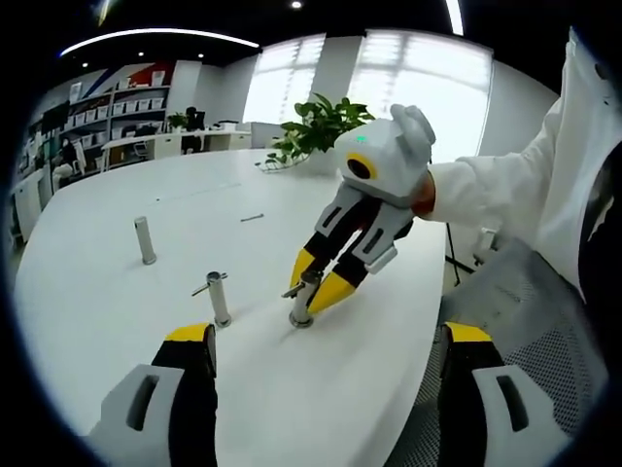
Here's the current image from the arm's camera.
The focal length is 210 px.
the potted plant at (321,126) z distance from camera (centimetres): 73.9
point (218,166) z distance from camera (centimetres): 69.0
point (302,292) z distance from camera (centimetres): 18.3
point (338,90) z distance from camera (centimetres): 230.1
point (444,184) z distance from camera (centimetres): 19.3
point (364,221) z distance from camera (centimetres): 21.7
